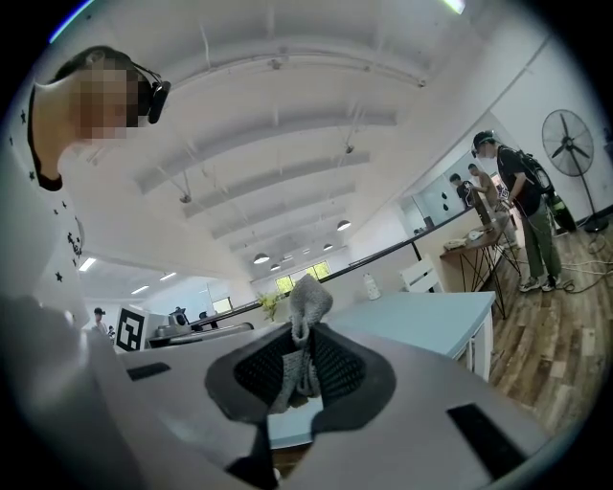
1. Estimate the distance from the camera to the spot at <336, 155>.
~11.3 feet
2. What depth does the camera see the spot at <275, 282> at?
~20.7 feet
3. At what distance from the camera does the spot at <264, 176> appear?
~10.7 feet
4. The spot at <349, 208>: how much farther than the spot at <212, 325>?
~16.8 feet
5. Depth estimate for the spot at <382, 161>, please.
~11.6 feet
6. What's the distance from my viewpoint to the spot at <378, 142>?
~10.4 feet
